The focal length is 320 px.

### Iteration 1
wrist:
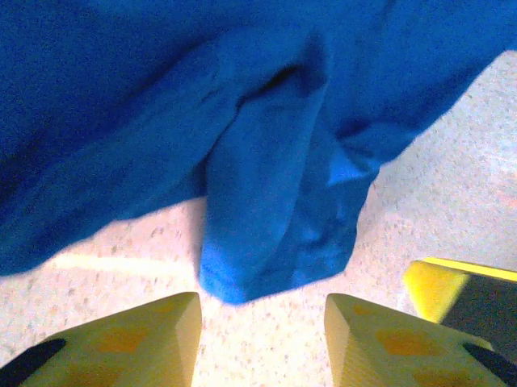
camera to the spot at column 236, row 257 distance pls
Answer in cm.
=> 17
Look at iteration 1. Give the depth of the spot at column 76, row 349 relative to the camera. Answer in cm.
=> 6

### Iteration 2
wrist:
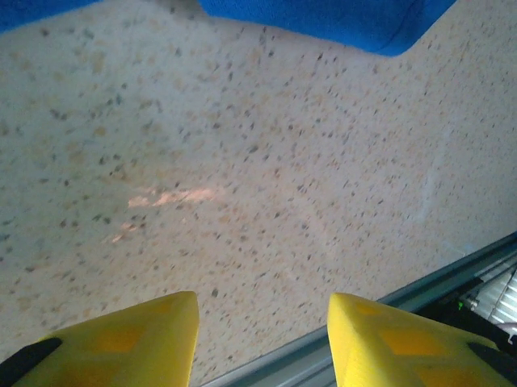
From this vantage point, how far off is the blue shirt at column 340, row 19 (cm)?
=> 12
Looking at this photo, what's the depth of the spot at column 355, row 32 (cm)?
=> 13

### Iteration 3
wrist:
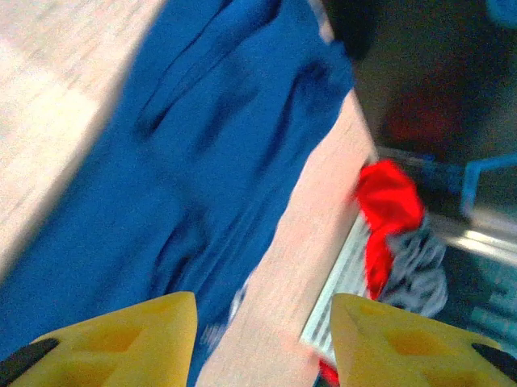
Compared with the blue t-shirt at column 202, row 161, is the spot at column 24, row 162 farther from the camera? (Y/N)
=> N.
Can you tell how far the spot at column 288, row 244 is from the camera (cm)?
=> 40
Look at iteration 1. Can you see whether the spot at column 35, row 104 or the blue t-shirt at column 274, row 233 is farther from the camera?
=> blue t-shirt at column 274, row 233
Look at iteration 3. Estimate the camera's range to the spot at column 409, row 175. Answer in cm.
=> 57

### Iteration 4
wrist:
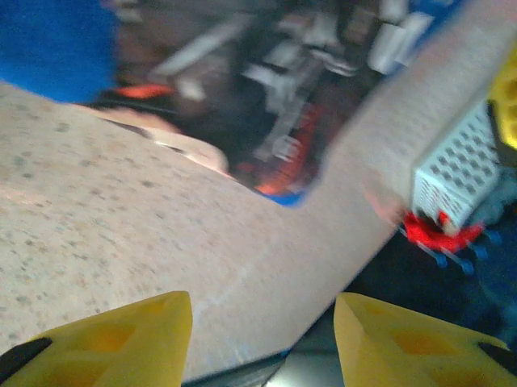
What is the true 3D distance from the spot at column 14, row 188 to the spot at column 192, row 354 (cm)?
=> 25
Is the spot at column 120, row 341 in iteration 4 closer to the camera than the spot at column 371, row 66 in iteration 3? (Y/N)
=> Y.
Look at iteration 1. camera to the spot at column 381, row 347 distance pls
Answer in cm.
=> 6
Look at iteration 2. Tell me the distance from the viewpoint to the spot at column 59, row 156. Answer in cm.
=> 9
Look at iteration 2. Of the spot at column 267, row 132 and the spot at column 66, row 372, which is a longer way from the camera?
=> spot at column 267, row 132
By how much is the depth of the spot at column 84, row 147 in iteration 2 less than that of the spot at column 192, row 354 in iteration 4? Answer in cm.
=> 21
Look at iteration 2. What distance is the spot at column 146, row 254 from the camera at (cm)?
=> 12
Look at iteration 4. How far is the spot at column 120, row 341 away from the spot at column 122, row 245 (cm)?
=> 9
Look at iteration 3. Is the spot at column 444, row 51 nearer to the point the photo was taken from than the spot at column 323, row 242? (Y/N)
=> Y.
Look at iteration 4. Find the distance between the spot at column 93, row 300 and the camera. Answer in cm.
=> 17
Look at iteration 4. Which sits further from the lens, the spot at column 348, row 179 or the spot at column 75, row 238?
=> spot at column 348, row 179
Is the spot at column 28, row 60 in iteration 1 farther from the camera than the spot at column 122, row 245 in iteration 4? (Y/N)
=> N.
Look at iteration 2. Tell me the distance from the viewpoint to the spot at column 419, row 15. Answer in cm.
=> 15
